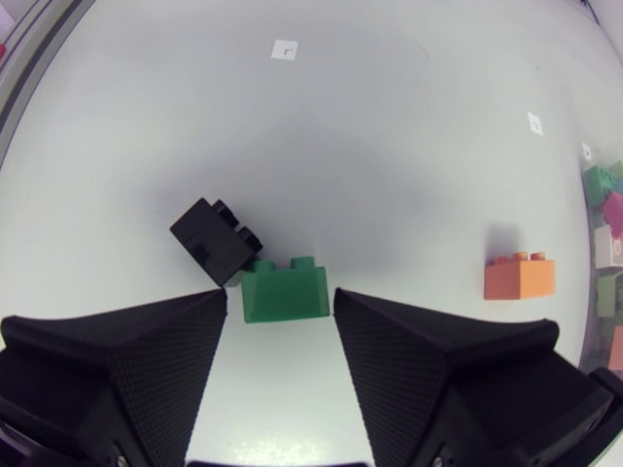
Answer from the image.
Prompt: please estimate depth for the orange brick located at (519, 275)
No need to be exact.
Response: ~0.12 metres

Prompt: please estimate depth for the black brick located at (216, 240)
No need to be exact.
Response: ~0.11 metres

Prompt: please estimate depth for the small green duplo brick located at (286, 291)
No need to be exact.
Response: ~0.11 metres

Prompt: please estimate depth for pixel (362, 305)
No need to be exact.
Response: ~0.09 metres

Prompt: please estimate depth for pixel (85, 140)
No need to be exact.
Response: ~0.14 metres

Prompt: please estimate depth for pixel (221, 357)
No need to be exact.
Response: ~0.13 metres

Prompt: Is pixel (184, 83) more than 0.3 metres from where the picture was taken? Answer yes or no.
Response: No

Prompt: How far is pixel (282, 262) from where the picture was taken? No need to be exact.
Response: ~0.14 metres

